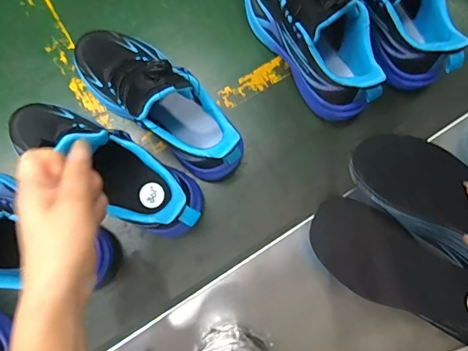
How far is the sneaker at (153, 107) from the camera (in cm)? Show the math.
Edge pixels: (78, 39), (241, 163)
Real span across the view ≈ 22.8 cm
Span in the image = √((241 − 78)² + (163 − 39)²) = 205 px
Focal length ≈ 420 px
Depth = focal length × real span ÷ span in the image = 420 × 22.8 ÷ 205 = 46.7 cm
